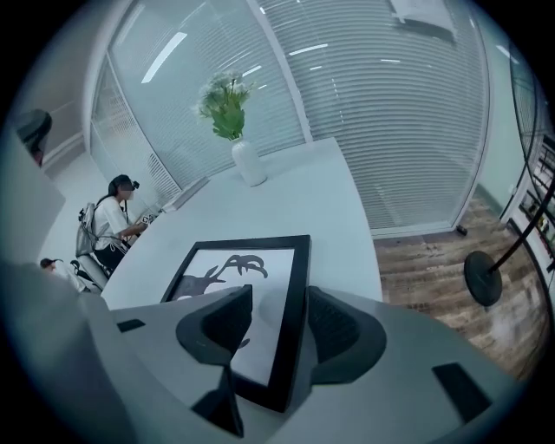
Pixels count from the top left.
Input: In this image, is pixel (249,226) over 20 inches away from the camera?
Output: No.
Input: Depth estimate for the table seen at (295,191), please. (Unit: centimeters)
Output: Approximately 25.1 centimeters.
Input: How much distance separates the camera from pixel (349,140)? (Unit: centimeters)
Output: Approximately 49.6 centimeters.
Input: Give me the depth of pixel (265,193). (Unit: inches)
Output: Approximately 11.2 inches.
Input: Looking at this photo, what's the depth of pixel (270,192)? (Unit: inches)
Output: Approximately 11.1 inches.
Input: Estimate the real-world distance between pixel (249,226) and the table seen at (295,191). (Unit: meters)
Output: Approximately 0.112 meters.
